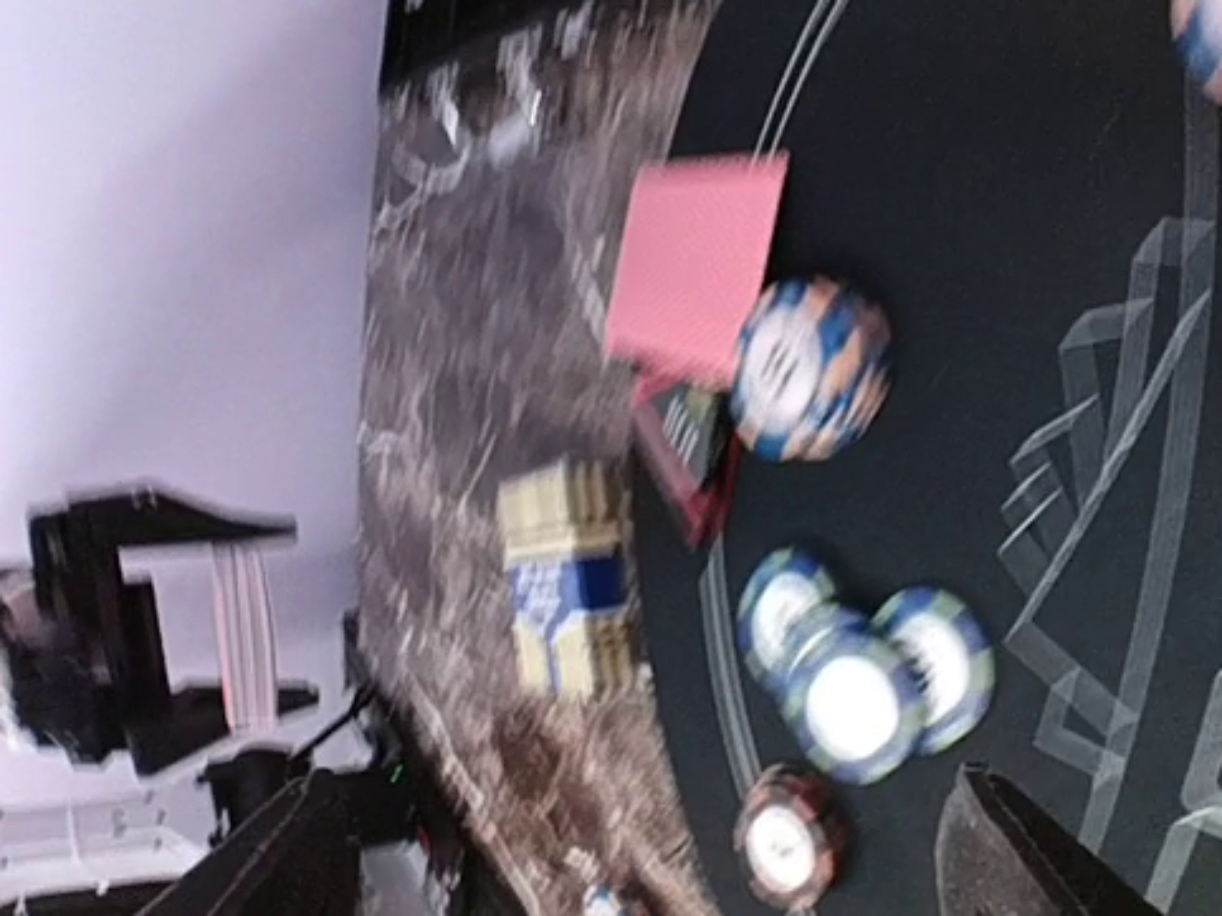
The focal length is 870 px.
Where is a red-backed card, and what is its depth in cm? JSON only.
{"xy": [699, 231], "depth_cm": 26.9}
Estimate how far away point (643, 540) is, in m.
0.310
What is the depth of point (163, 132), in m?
0.564
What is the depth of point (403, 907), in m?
0.631
